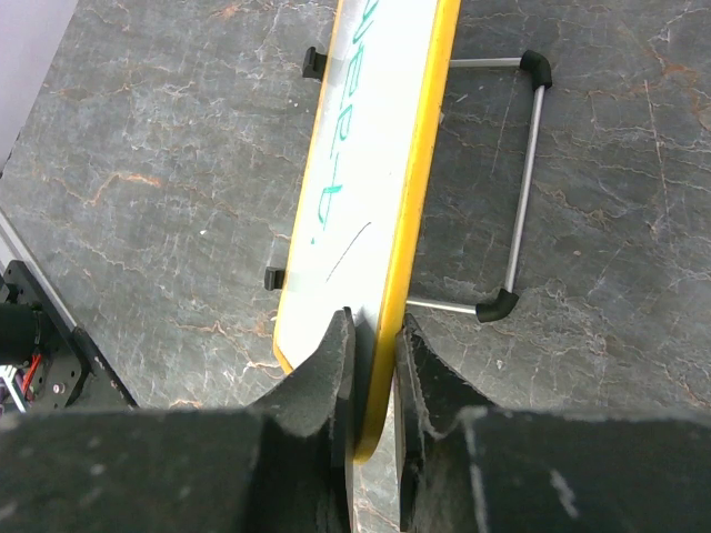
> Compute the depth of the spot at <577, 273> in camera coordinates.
Close to 25.0cm.
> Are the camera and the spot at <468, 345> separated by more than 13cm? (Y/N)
Y
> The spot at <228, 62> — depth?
42.3cm, roughly.
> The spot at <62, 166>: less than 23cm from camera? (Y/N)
N
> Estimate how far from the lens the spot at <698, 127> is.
22.8cm from the camera.
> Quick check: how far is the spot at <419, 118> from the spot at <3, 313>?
50.5cm
